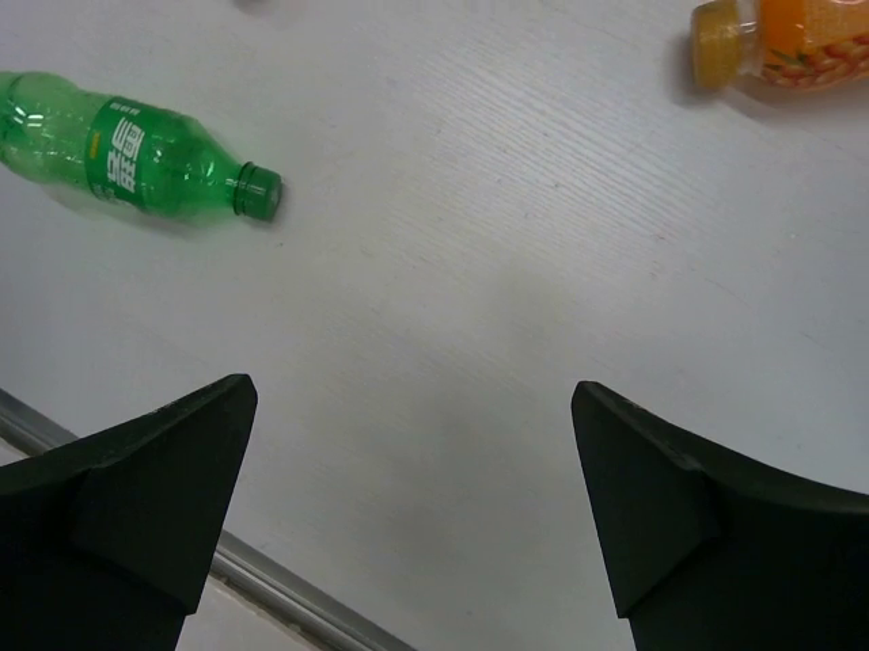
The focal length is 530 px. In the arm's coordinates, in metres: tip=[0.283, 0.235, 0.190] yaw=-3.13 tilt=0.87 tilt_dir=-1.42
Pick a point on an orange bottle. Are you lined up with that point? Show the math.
Orange bottle: at (797, 44)
Going straight down, the gripper lands at: (471, 353)
Offset right in the image ≈ 0.154 m
Offset up in the image ≈ 0.148 m
Image right, in the arm's axes = (cos(yaw), sin(yaw)) = (cos(-3.13), sin(-3.13)) = (-1.000, -0.012)
Image up, in the arm's axes = (-sin(yaw), cos(yaw)) = (0.012, -1.000)
Move = offset right · image right + offset up · image up = 0.154 · (-1.000, -0.012) + 0.148 · (0.012, -1.000) = (-0.152, -0.150) m
New position = tip + move = (0.283, 0.235) + (-0.152, -0.150) = (0.131, 0.085) m
Distance to move = √((-0.152)² + (-0.150)²) = 0.214 m
Lined up (within 0.02 m)? 0.214 ≥ 0.02, so no
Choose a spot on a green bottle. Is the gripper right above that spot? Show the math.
Green bottle: at (145, 156)
Going straight down, the gripper lands at: (471, 353)
Offset right in the image ≈ -0.172 m
Offset up in the image ≈ 0.107 m
Image right, in the arm's axes = (cos(yaw), sin(yaw)) = (cos(-3.13), sin(-3.13)) = (-1.000, -0.012)
Image up, in the arm's axes = (-sin(yaw), cos(yaw)) = (0.012, -1.000)
Move = offset right · image right + offset up · image up = -0.172 · (-1.000, -0.012) + 0.107 · (0.012, -1.000) = (0.173, -0.105) m
New position = tip + move = (0.283, 0.235) + (0.173, -0.105) = (0.456, 0.130) m
Distance to move = √(0.173² + (-0.105)²) = 0.202 m
Lined up (within 0.02 m)? 0.202 ≥ 0.02, so no
